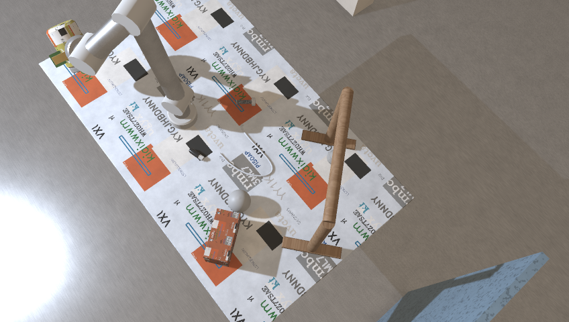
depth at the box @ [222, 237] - 1.14 m
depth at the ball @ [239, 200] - 1.19 m
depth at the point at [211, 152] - 1.30 m
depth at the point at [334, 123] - 1.21 m
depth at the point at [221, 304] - 1.15 m
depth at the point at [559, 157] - 2.11 m
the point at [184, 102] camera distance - 1.21 m
